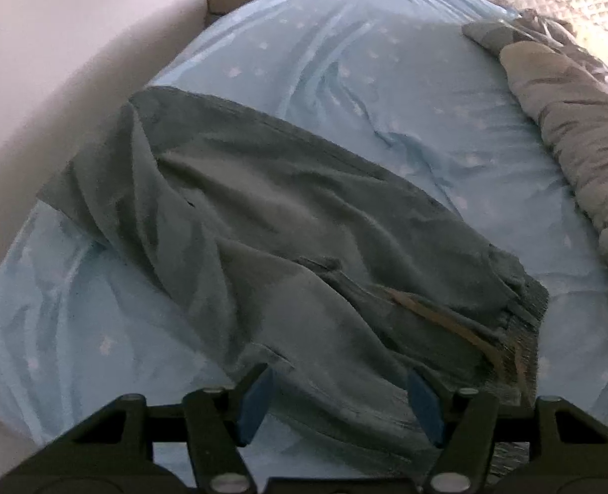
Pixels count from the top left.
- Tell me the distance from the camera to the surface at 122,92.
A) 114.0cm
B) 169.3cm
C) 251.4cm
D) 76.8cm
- A
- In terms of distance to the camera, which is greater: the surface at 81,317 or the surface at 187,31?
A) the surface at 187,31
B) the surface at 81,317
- A
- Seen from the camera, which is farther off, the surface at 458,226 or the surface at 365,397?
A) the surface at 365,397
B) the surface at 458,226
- B
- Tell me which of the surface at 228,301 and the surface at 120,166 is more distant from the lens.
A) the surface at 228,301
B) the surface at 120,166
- B
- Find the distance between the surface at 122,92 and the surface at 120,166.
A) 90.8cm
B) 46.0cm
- A
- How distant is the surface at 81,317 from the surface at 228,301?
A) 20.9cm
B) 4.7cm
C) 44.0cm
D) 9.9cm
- A
